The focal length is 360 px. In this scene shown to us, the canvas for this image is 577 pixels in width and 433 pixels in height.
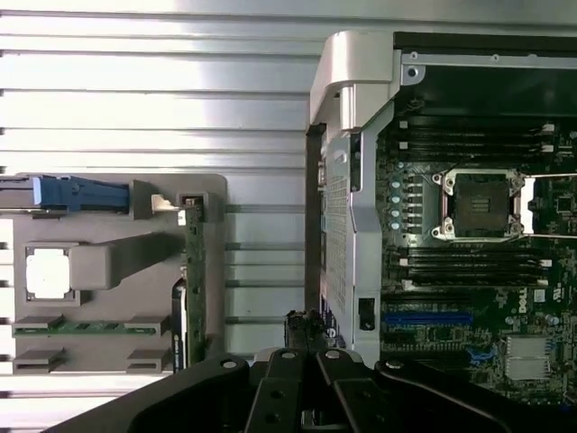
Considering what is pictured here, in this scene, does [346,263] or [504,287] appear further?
[504,287]

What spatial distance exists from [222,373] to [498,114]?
1.222 feet

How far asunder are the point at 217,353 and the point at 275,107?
0.869 ft

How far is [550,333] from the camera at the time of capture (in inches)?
14.69

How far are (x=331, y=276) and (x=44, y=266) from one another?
0.934ft

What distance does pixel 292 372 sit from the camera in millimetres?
97

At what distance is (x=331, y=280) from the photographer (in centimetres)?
29.8

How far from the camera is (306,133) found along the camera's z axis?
0.358m

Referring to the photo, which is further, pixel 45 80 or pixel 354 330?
pixel 45 80

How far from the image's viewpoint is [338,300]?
26.4 cm

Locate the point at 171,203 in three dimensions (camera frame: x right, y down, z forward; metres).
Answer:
(-0.121, -0.018, 0.370)

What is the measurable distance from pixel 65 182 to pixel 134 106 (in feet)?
0.560

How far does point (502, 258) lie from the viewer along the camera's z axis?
1.197ft

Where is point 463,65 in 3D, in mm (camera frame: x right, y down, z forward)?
(106, -93, 211)

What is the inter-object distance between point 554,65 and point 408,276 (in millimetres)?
213

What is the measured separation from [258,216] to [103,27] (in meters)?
0.256

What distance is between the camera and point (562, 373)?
375mm

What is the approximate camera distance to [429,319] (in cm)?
36.5

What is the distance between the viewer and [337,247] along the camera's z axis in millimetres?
269

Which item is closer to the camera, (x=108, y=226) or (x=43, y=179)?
(x=43, y=179)

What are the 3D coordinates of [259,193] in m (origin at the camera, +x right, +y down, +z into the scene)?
(-0.030, -0.029, 0.378)
